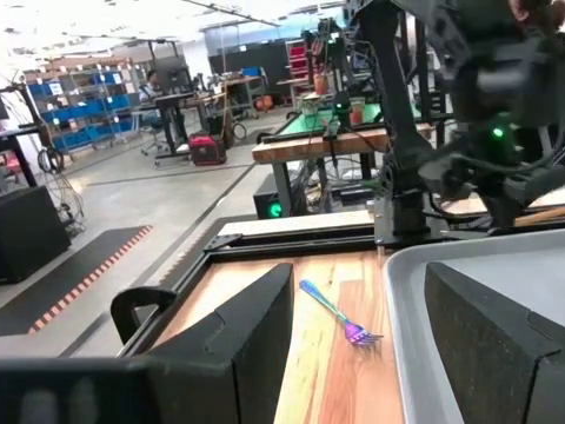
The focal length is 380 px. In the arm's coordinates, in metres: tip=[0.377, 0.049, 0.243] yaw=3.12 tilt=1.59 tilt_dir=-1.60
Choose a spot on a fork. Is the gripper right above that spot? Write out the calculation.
Fork: at (339, 317)
Going straight down, the gripper lands: below the picture
Gap right in the picture ≈ -0.035 m
Gap up in the picture ≈ 0.343 m
Picture right, in the arm's axes = (cos(yaw), sin(yaw)) = (cos(3.12), sin(3.12)) = (-1.000, 0.022)
Picture up, in the arm's axes = (-sin(yaw), cos(yaw)) = (-0.022, -1.000)
Move = gap right · picture right + gap up · picture up = -0.035 · (-1.000, 0.022) + 0.343 · (-0.022, -1.000) = (0.027, -0.344) m
New position = tip + move = (0.377, 0.049) + (0.027, -0.344) = (0.404, -0.295) m
Distance to move = √(0.027² + (-0.344)²) = 0.345 m
Lined up (within 0.02 m)? 0.345 ≥ 0.02, so no
